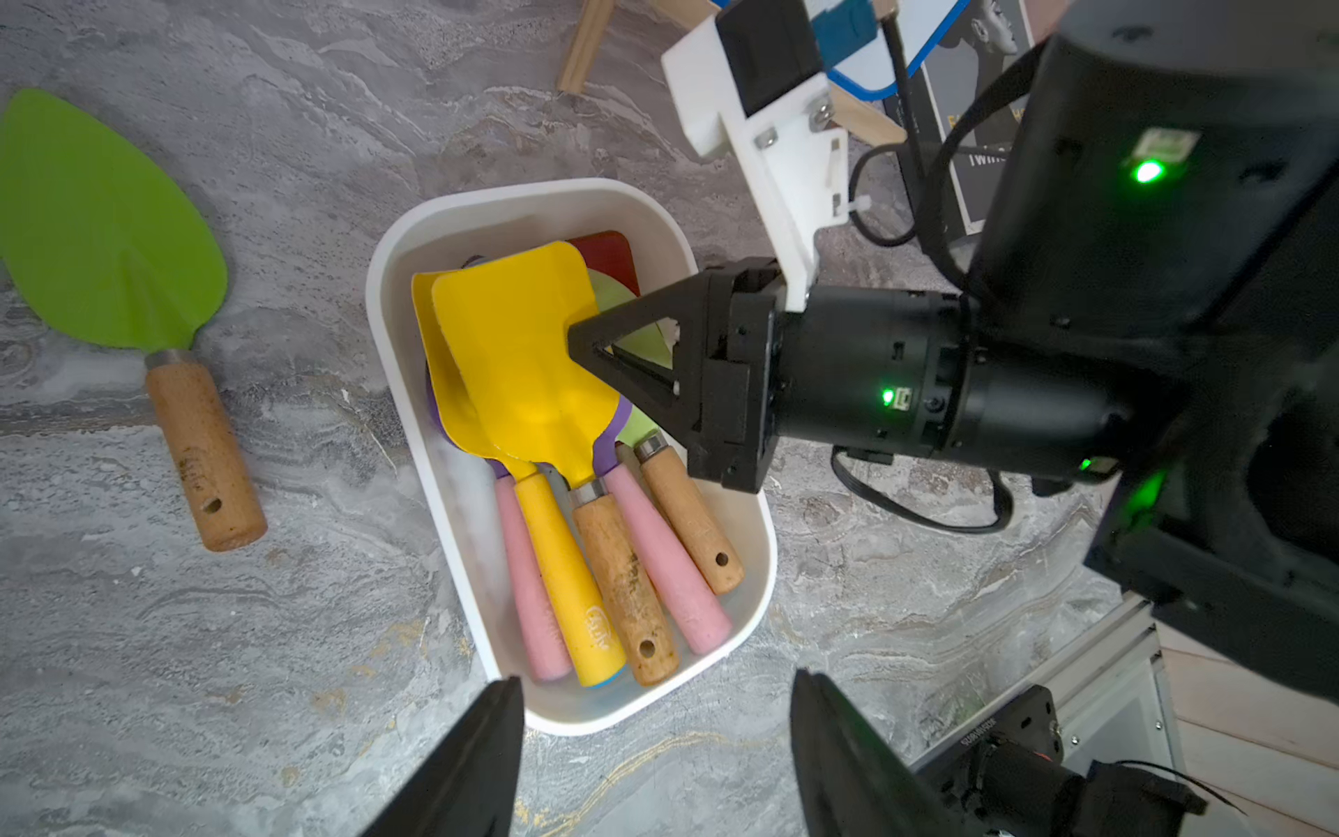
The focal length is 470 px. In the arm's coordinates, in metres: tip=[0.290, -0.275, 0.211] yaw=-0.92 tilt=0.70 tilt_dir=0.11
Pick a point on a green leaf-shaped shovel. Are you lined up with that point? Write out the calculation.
Green leaf-shaped shovel: pixel (114, 259)
Spot straight below the gripper: (536, 572)
Error right in the image ~ -0.182 m
Error up in the image ~ 0.135 m
Image right, in the arm's axes = (cos(yaw), sin(yaw)) = (cos(-0.92), sin(-0.92)) = (0.606, -0.796)
Image up, in the arm's axes = (-sin(yaw), cos(yaw)) = (0.796, 0.606)
Move = error right * image right + error up * image up = -0.182 * (0.606, -0.796) + 0.135 * (0.796, 0.606) = (-0.003, 0.227) m
Target = tip + move = (0.290, -0.275) + (-0.003, 0.227) = (0.287, -0.048) m
Distance to move = sqrt((-0.003)**2 + 0.227**2) = 0.227 m
Lined up (within 0.02 m)? 0.227 >= 0.02, so no
